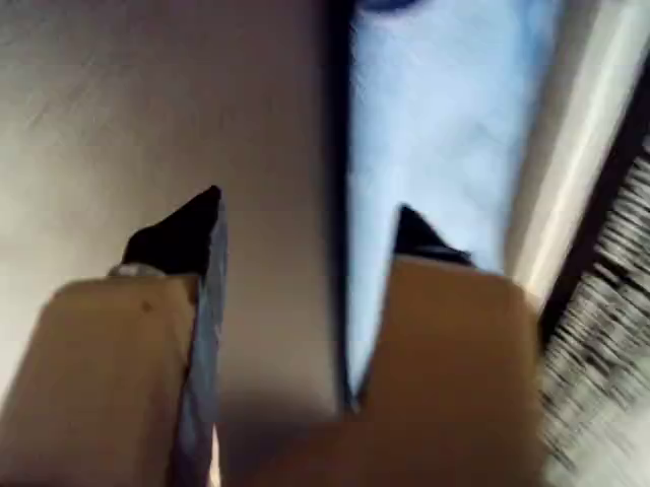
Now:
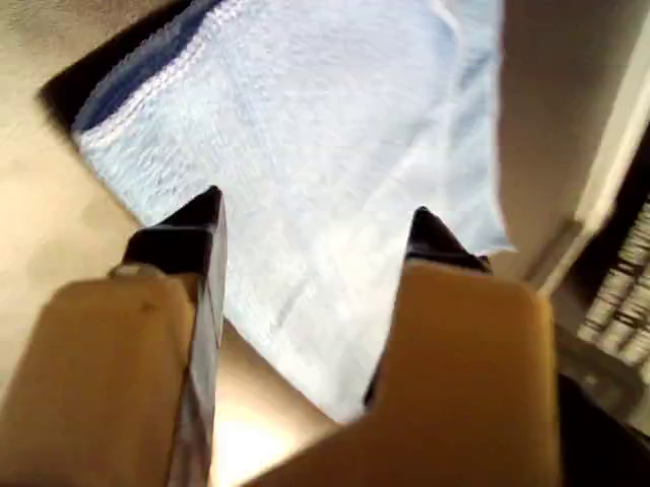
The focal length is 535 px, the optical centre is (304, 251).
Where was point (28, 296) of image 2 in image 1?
out of view
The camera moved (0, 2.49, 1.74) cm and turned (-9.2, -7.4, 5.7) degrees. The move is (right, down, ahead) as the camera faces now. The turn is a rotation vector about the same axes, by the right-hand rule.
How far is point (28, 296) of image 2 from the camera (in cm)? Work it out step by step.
In image 1: out of view, so can't triangulate
Estimated depth ≈ 13.7 cm
